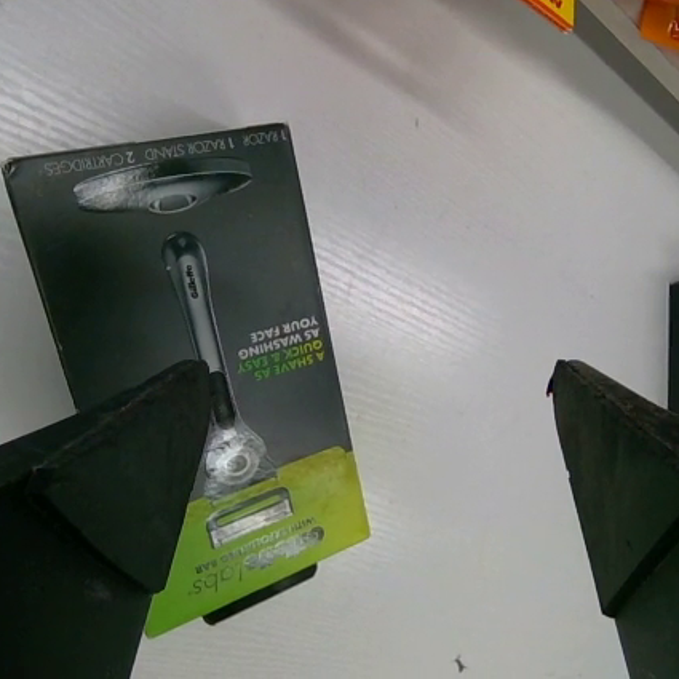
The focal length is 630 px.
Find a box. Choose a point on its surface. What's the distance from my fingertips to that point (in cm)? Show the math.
Where the fingertips would meet: pixel (380, 372), depth: about 14.9 cm
Box: pixel (168, 246), depth: about 21.7 cm
Ahead = object depth - fingertip depth = 21.7 - 14.9 = 6.8 cm
Right of the fingertips: about -7.7 cm
Down from the fingertips: about -3.6 cm
Distance = sqrt(ahead^2 + right^2 + down^2) = sqrt(6.8^2 + (-7.7)^2 + (-3.6)^2) = 10.9 cm
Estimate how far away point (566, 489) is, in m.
0.41
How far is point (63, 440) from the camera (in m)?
0.10
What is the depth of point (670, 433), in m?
0.10
